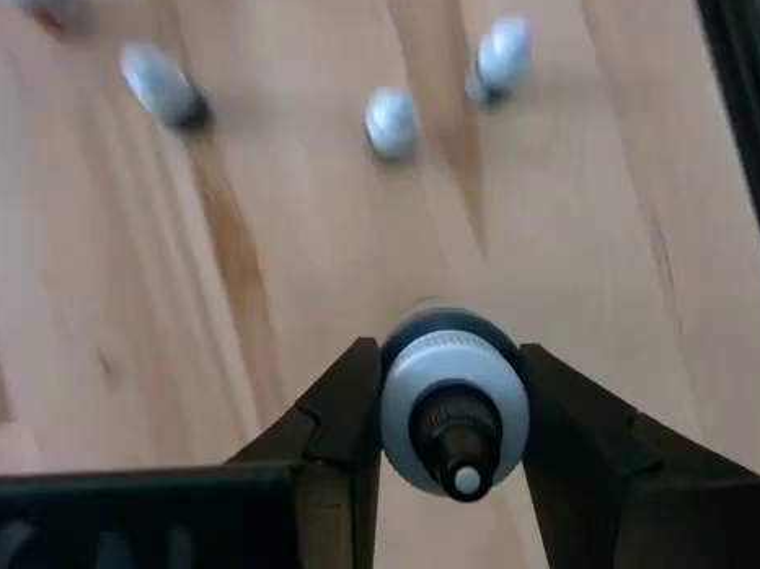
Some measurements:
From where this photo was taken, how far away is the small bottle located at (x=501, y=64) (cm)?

The estimated depth of the small bottle located at (x=501, y=64) from the camera is 18.2 cm.

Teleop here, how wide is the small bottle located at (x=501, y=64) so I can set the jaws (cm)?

The real-world width of the small bottle located at (x=501, y=64) is close to 2.0 cm.

